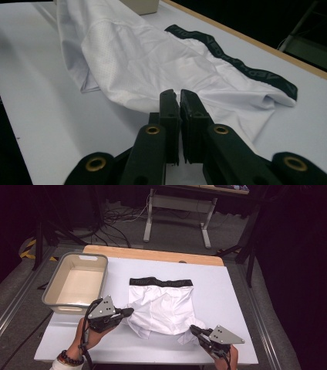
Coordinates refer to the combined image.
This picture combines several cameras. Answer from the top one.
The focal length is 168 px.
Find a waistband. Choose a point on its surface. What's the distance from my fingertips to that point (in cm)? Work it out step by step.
Where the fingertips would meet: pixel (176, 102), depth ≈ 11.2 cm
Waistband: pixel (238, 64), depth ≈ 33.1 cm
Ahead = object depth − fingertip depth = 33.1 − 11.2 = 21.9 cm
Right of the fingertips ≈ 14.1 cm
Down from the fingertips ≈ -6.2 cm
Distance = √(ahead² + right² + down²) = √(21.9² + 14.1² + (-6.2)²) = 26.8 cm
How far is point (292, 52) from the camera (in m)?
1.482
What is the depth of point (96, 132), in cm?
19.1
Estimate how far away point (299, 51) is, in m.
1.446
